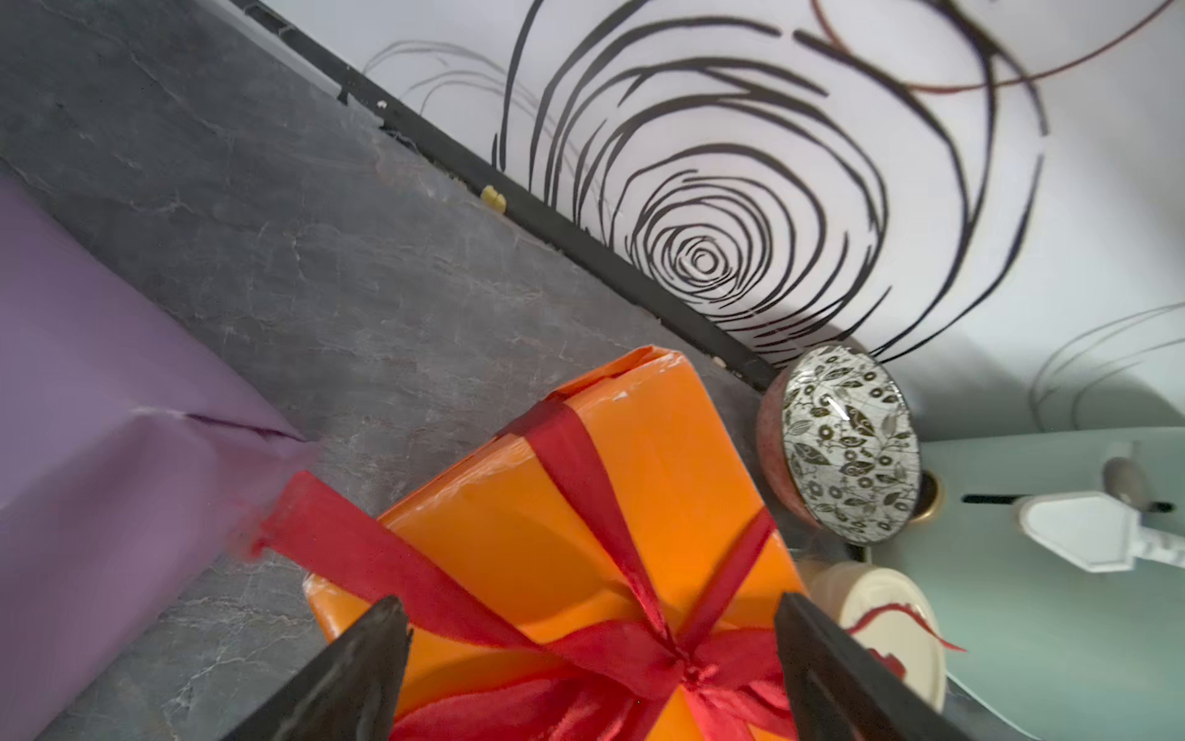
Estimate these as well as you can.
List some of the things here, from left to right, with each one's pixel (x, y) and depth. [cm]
1. orange gift box: [496, 522]; 12.8 cm
2. floral patterned bowl: [838, 444]; 30.3 cm

